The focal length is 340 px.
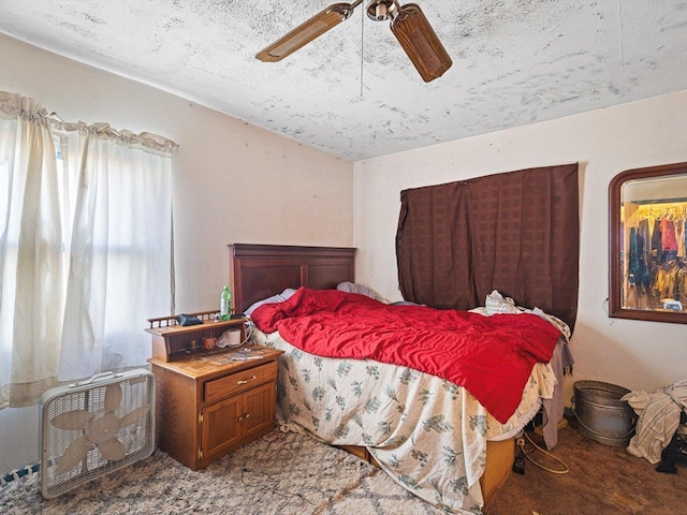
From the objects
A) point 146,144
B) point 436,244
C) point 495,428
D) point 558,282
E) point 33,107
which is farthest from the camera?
point 436,244

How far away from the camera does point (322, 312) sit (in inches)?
111

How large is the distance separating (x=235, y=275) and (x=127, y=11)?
5.91 feet

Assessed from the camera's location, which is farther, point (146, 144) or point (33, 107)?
point (146, 144)

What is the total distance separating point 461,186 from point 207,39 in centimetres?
247

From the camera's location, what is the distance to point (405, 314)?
9.29ft

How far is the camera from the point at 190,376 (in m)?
1.88

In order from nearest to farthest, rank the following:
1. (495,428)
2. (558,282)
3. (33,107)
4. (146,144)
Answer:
1. (495,428)
2. (33,107)
3. (146,144)
4. (558,282)

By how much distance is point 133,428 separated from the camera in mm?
1937

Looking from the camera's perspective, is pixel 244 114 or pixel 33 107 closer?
pixel 33 107

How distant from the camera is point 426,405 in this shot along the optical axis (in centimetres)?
168

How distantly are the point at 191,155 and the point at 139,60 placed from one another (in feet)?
2.25

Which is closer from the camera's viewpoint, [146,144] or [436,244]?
[146,144]

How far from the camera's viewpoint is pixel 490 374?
1.57m

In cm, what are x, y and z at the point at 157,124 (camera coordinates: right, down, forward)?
(-132, -94, 239)

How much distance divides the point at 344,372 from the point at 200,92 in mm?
2207

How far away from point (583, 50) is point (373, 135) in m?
1.74

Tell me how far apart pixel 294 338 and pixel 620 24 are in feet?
8.30

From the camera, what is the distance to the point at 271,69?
7.00 ft

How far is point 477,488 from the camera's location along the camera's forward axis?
152cm

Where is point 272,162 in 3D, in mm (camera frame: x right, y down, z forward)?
(-684, -910, 3225)

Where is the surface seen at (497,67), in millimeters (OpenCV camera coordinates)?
(959, -1186, 2096)

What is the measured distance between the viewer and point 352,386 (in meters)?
1.98
